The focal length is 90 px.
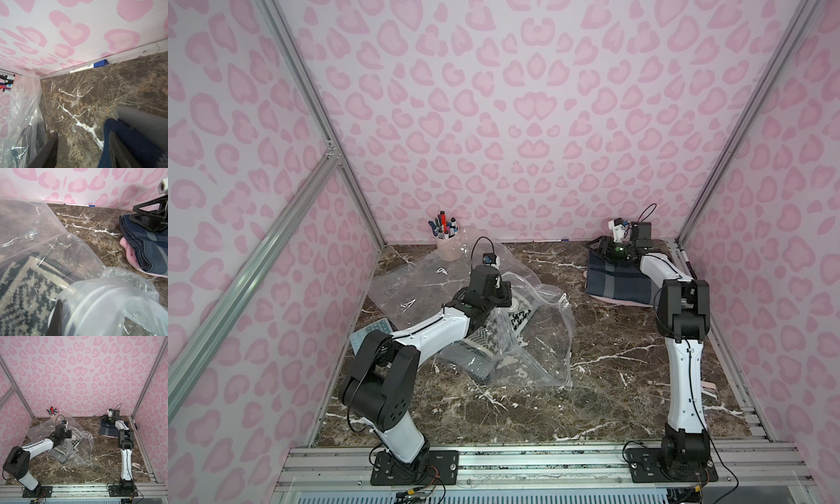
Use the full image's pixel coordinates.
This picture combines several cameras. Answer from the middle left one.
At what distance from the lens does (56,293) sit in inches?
6.10

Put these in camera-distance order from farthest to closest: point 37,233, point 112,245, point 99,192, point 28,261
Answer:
point 99,192 → point 112,245 → point 37,233 → point 28,261

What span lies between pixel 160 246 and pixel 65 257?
303 millimetres

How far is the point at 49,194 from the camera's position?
33.5 cm

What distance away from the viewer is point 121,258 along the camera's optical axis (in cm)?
35.5

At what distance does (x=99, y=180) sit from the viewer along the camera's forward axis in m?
0.373

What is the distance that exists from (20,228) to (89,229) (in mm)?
228

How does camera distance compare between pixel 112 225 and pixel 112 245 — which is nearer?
pixel 112 245

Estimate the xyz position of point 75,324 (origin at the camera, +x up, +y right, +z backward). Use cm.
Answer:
(-7.9, -1.1, -10.9)

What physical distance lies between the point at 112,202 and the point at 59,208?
0.274 meters

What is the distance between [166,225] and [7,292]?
417 millimetres

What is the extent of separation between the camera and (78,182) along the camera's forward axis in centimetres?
34.6

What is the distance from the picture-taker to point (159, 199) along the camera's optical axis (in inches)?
12.25

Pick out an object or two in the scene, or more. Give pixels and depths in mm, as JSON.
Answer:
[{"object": "folded black-and-cream knitted blanket", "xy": [18, 291], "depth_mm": 132}, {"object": "folded pink cloth", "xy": [125, 243], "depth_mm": 367}]

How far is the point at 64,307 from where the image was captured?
0.081 meters

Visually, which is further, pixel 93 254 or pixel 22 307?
pixel 93 254

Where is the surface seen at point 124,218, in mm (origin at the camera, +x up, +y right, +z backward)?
(114, 140, -383)

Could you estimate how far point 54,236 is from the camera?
27.5 cm
